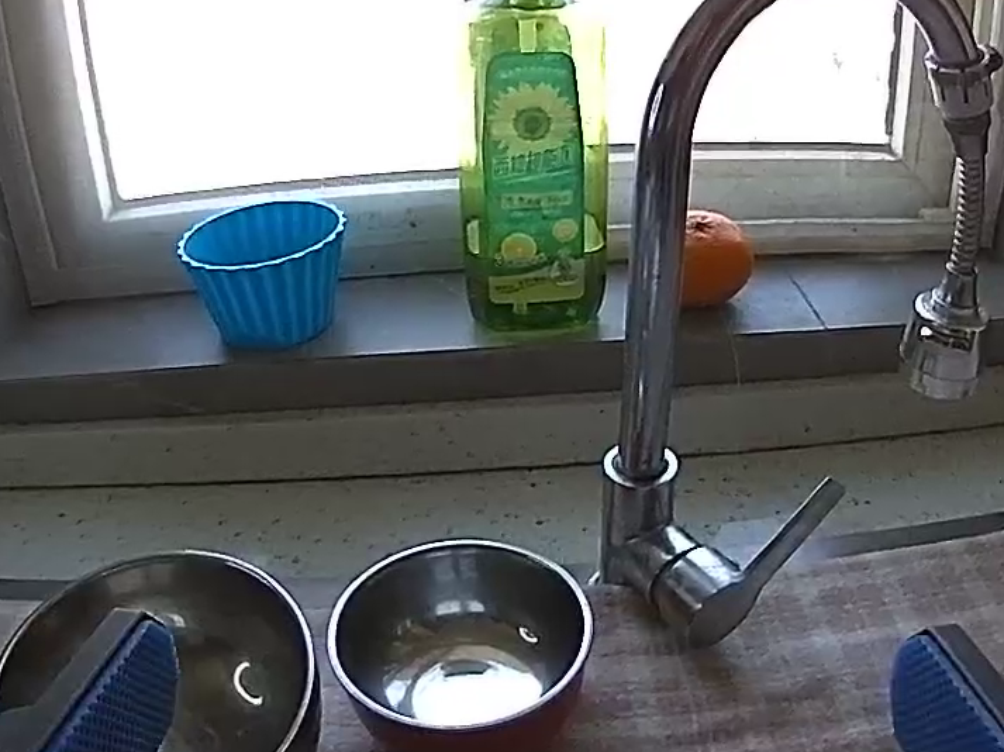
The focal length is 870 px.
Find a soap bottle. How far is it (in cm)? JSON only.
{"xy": [535, 157], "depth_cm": 49.2}
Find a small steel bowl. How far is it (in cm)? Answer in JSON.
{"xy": [456, 645], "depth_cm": 39.0}
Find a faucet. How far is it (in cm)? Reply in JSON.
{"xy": [683, 576], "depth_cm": 39.4}
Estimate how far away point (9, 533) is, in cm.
52.4
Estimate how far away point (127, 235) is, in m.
0.61
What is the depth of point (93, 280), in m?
0.62
